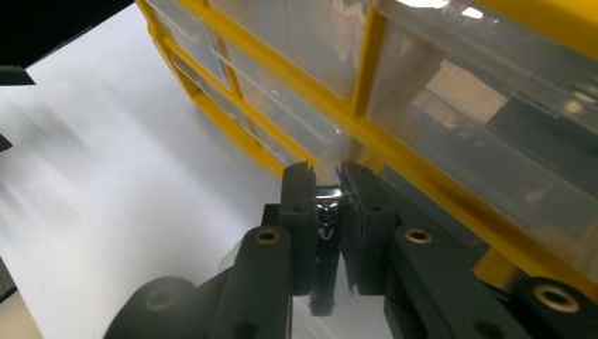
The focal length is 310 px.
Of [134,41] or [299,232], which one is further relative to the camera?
[134,41]

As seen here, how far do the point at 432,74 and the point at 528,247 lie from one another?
79 mm

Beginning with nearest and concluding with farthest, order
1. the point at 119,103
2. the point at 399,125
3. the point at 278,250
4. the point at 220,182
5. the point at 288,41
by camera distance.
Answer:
the point at 278,250, the point at 399,125, the point at 288,41, the point at 220,182, the point at 119,103

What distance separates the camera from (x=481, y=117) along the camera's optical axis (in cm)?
10.4

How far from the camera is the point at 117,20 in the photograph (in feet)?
1.674

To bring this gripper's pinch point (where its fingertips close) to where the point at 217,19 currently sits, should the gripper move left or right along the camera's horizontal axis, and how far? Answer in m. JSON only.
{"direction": "left", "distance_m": 0.058}

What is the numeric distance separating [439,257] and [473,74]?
6.4cm

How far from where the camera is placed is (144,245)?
1.150 feet

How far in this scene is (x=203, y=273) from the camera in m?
0.333

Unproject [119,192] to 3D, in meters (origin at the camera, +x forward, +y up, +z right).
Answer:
(0.379, -0.029, -0.223)

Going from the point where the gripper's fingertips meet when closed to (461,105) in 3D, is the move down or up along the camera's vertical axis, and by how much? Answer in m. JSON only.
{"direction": "up", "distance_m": 0.029}

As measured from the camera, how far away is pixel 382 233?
77 mm

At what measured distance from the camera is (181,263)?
1.113 feet

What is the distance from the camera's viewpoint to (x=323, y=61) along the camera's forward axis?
143mm

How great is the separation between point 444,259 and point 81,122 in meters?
0.504

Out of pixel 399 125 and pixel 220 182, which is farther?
pixel 220 182

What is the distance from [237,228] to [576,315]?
32.5 centimetres

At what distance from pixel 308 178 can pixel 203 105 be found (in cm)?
33.6

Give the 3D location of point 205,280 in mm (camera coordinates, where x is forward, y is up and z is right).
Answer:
(330, -120, -101)

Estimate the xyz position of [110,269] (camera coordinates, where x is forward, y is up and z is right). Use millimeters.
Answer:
(342, -112, -211)

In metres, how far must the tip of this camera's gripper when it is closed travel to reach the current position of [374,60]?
0.052

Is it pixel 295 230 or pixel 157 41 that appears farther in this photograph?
pixel 157 41

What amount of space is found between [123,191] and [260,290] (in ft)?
1.273

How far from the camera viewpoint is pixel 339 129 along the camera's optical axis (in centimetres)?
16.1

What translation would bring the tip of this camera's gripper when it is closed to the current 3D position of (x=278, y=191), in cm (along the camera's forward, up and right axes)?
(25.4, -2.0, -3.3)

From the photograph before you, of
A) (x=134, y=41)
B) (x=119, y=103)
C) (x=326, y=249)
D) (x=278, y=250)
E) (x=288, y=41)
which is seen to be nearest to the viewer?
(x=278, y=250)

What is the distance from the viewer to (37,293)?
13.31 inches
